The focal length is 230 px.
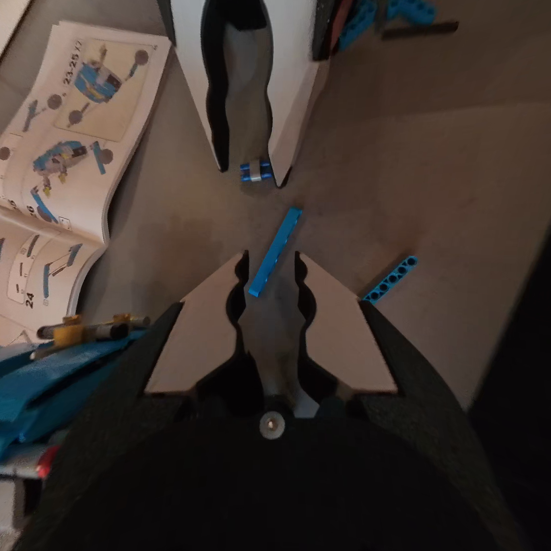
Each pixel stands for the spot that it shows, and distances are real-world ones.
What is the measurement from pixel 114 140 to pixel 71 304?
141mm

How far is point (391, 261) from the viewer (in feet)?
0.526

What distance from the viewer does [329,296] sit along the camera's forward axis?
9.7cm

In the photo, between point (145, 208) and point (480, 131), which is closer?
point (480, 131)

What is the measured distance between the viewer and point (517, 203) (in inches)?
5.83

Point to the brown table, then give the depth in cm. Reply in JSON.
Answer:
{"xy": [417, 167], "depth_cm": 16.0}

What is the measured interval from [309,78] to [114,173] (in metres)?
0.169

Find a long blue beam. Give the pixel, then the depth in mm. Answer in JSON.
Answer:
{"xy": [275, 252], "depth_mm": 168}

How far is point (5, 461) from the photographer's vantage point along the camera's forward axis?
71 millimetres

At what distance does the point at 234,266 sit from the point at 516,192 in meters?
0.185

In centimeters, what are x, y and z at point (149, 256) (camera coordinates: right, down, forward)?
(-10.5, -1.6, 19.3)

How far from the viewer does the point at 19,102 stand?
0.735 ft

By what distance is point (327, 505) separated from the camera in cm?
4.1

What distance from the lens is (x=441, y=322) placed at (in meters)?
0.153

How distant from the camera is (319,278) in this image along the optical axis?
0.108 metres

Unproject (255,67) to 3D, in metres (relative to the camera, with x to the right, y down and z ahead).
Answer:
(-0.016, -0.166, 0.184)

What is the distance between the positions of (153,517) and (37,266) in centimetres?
23.3

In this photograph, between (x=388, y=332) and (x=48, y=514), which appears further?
(x=388, y=332)

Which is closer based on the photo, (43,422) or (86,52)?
(43,422)
